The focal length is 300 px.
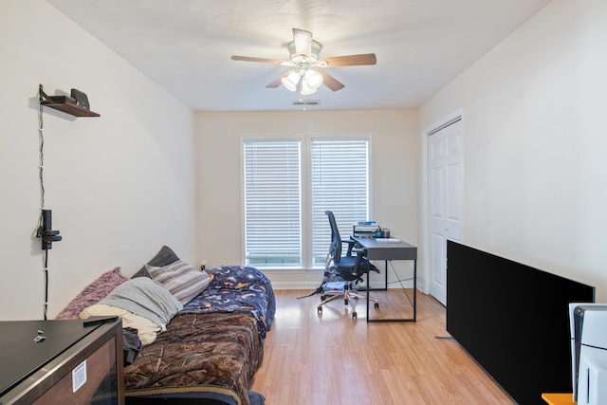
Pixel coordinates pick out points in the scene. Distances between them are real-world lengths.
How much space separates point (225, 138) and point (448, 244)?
10.5 ft

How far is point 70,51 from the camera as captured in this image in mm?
1990

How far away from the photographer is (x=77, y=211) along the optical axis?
203cm

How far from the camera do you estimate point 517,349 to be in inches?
71.4

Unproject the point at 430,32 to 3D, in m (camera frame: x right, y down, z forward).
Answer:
(0.95, -1.28, 2.24)

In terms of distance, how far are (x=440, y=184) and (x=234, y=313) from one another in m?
2.79

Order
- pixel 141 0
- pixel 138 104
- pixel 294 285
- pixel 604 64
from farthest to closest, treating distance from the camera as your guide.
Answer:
pixel 294 285, pixel 138 104, pixel 141 0, pixel 604 64

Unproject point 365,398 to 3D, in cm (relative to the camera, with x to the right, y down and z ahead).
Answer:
(42, 132, 200)

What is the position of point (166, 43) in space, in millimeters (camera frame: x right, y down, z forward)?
(-1076, -1251, 2334)

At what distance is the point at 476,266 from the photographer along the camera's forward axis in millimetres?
2205

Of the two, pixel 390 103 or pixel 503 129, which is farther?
pixel 390 103

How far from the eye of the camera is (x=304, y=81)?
233 cm

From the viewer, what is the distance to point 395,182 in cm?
429

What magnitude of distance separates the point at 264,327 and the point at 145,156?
200 cm

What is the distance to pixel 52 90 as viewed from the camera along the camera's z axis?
1.83 metres

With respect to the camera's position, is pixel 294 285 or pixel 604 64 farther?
pixel 294 285

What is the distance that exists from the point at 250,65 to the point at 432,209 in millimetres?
2803

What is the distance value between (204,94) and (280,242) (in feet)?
7.26

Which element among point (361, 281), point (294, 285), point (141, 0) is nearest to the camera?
point (141, 0)

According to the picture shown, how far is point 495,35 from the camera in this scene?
7.52ft

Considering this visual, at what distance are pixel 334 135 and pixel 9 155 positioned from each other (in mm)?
3442

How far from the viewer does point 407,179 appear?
14.0ft

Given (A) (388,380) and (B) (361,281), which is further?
(B) (361,281)
